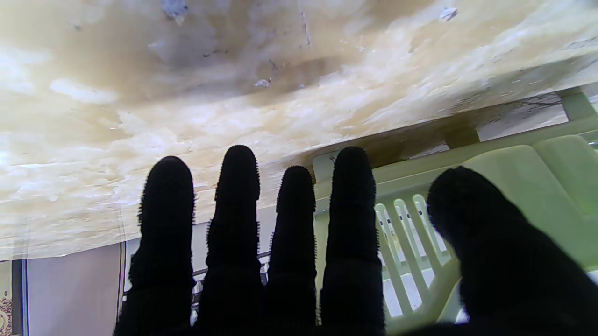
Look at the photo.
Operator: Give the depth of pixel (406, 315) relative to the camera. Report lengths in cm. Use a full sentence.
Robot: Pixel (406, 315) lies at roughly 22.5 centimeters from the camera.
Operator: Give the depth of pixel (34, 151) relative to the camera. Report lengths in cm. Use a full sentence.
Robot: Pixel (34, 151) lies at roughly 15.6 centimeters from the camera.
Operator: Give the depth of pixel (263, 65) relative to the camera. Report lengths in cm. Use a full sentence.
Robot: Pixel (263, 65) lies at roughly 13.0 centimeters from the camera.
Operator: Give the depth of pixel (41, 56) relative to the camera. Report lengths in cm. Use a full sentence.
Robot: Pixel (41, 56) lies at roughly 9.6 centimeters from the camera.
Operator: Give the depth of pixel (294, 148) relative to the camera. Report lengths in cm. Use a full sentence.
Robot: Pixel (294, 148) lies at roughly 25.8 centimeters from the camera.
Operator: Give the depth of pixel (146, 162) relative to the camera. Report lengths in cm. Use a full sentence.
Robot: Pixel (146, 162) lies at roughly 21.2 centimeters from the camera.
